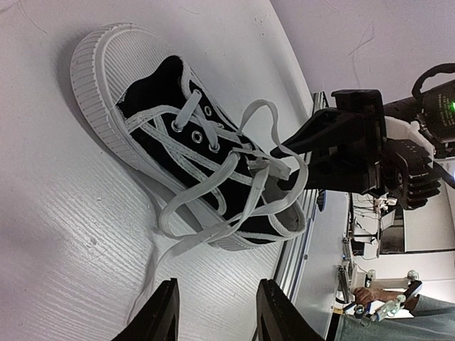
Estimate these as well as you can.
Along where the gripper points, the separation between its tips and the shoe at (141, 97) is 3.2 inches.
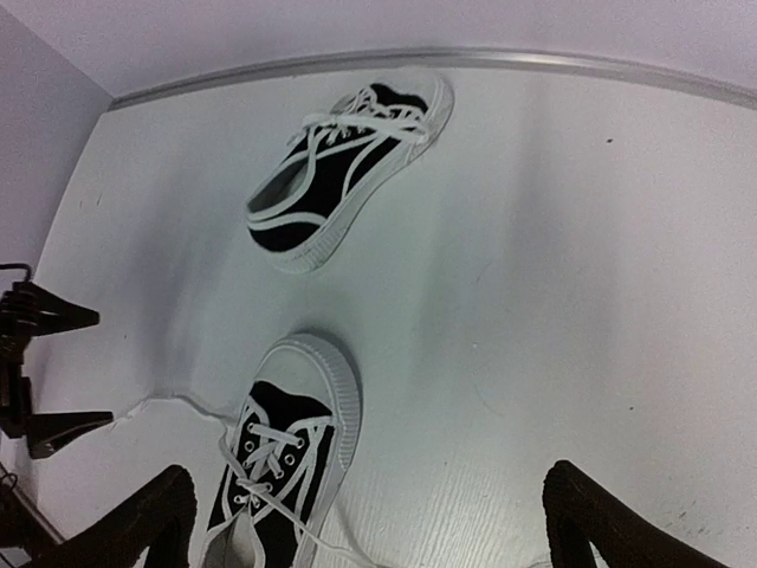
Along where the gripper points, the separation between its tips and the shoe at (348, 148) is 11.3 inches.
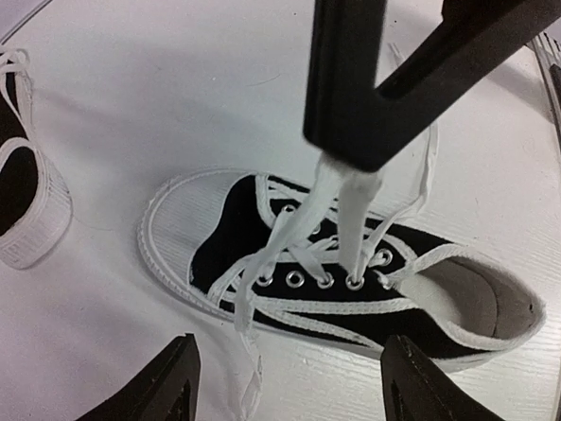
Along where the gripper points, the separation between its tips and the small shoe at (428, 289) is 3.0 inches.
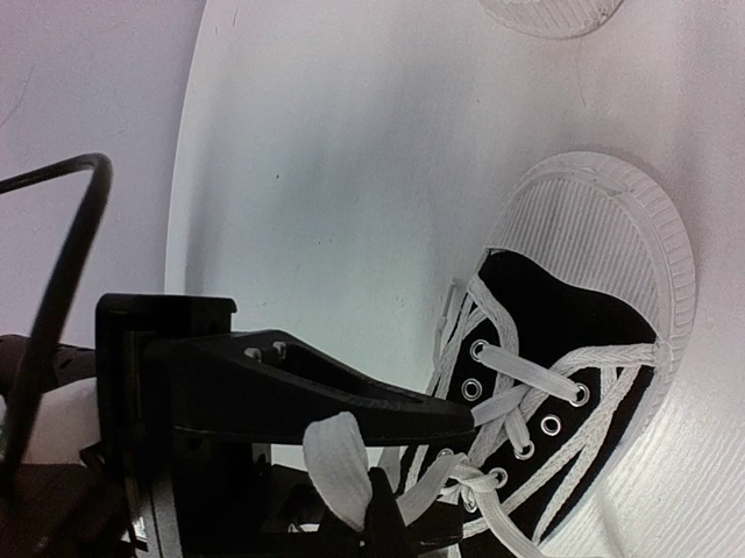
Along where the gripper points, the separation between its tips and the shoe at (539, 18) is 4.3 inches.
